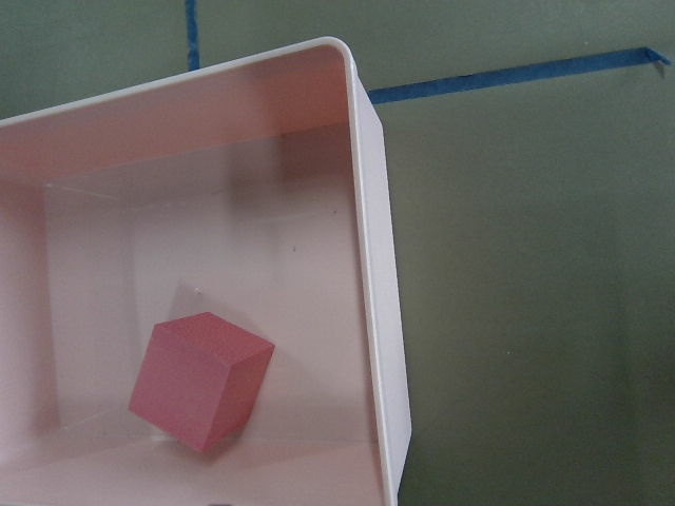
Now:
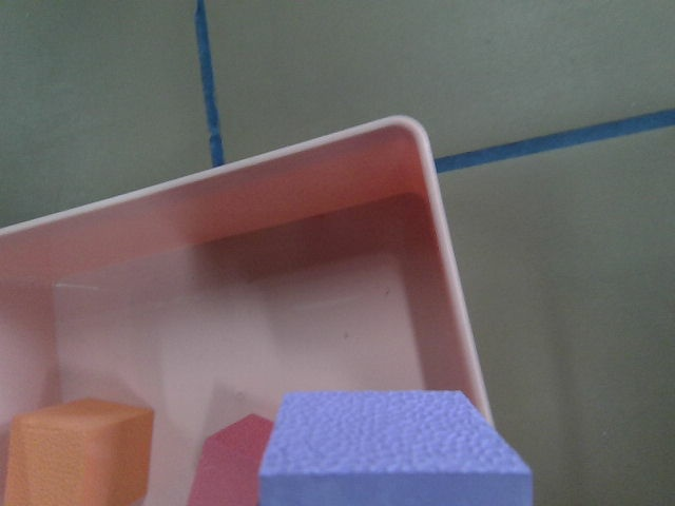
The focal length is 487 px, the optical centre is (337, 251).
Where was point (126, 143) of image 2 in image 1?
[112, 54]
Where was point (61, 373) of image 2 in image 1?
[49, 264]
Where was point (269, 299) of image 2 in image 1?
[231, 211]
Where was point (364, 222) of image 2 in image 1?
[321, 145]
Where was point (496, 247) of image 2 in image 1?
[439, 177]
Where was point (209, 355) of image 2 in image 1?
[176, 257]
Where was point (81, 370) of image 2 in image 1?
[66, 262]
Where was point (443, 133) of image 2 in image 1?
[403, 62]
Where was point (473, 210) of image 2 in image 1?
[422, 140]
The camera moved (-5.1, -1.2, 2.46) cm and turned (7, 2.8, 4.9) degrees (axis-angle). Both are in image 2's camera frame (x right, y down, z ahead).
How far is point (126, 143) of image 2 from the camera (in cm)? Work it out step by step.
In image 1: (112, 54)
Lens distortion: small
With the camera's turn undone = (112, 54) rotated by (-7, -2.8, -4.9) degrees = (78, 137)
Parallax in x = 78 - 126 = -48 px
Pixels from centre = 78 - 337 = -259 px
Depth = (focal length * move right - pixels from centre * move ahead) / parallax = (487 * (-5.1) - (-259) * 2.46) / (-48) = (-2483.7 - (-637.14)) / (-48) = -1846.56 / (-48) = 38.5 cm
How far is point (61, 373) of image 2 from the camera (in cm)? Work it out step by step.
In image 1: (49, 264)
Lens distortion: small
With the camera's turn undone = (49, 264) rotated by (-7, -2.8, -4.9) degrees = (16, 352)
Parallax in x = 16 - 61 = -45 px
Pixels from centre = 16 - 337 = -321 px
Depth = (focal length * move right - pixels from centre * move ahead) / parallax = (487 * (-5.1) - (-321) * 2.46) / (-45) = (-2483.7 - (-789.66)) / (-45) = -1694.04 / (-45) = 37.6 cm
